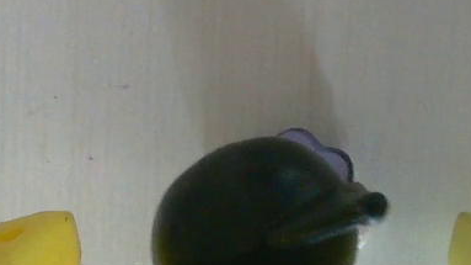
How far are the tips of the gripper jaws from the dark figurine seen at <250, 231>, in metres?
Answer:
About 0.022 metres straight-line.
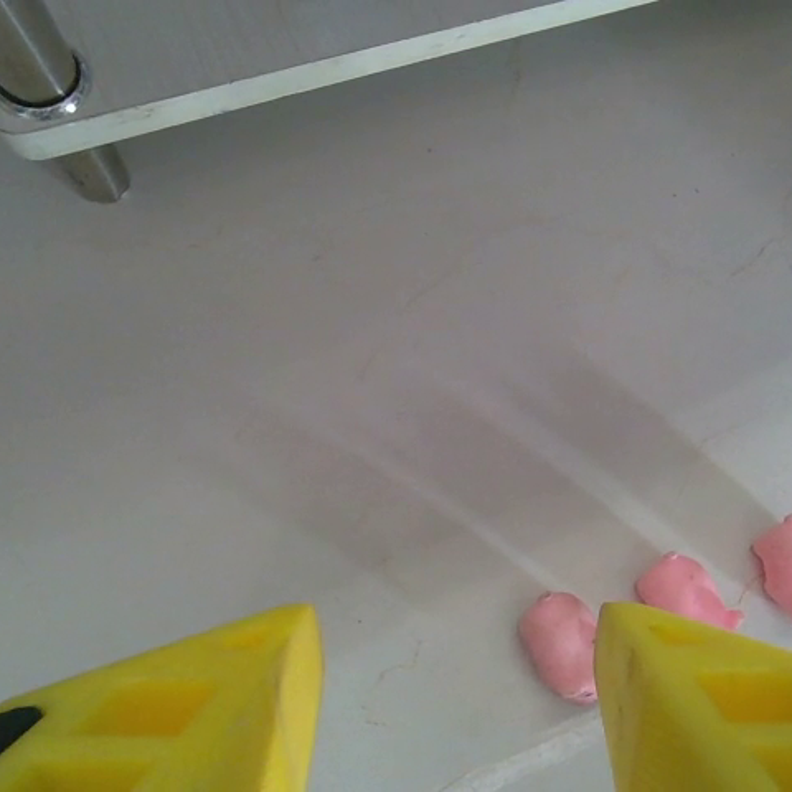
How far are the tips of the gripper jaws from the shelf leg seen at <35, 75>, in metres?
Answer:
About 0.214 metres straight-line.
